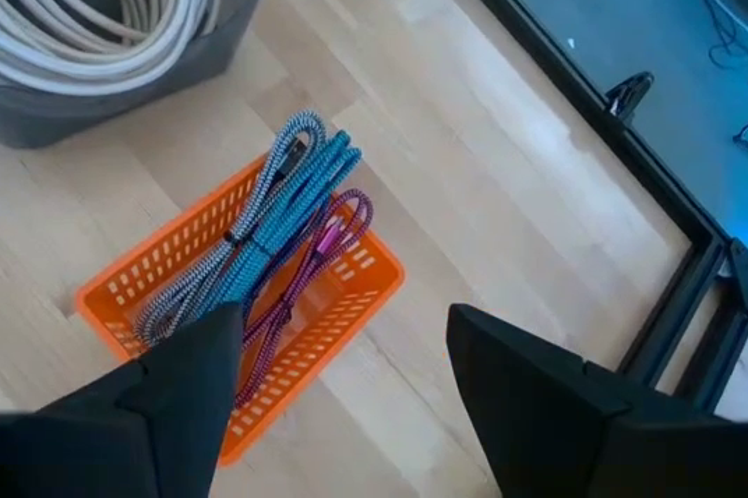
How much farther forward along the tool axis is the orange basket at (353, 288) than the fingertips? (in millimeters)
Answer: 182 mm
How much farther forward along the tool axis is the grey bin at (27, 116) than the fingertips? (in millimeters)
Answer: 173 mm
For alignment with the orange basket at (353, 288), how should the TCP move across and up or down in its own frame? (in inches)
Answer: right: 0.8 in, down: 3.1 in
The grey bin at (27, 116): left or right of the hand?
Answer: left
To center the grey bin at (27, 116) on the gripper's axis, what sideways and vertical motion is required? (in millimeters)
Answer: left: 172 mm, up: 33 mm
